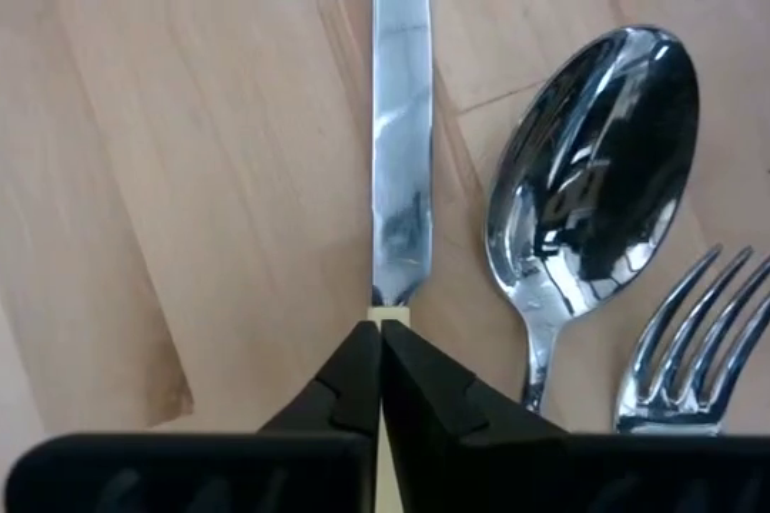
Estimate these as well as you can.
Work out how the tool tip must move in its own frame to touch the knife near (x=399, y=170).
Right: 0.006 metres / up: 0.035 metres / forward: 0.022 metres.

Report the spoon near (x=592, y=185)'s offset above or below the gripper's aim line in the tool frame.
Up: 0.034 metres.

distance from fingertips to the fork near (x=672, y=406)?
Roughly 0.075 metres.

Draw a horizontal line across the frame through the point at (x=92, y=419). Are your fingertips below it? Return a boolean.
False.

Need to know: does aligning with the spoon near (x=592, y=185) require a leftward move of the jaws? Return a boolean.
False

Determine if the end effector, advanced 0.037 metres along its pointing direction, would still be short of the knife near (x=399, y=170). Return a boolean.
False

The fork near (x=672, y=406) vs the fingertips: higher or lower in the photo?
Lower.

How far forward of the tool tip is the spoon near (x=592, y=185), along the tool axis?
Roughly 0.010 metres.

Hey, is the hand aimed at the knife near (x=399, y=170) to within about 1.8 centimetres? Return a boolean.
False

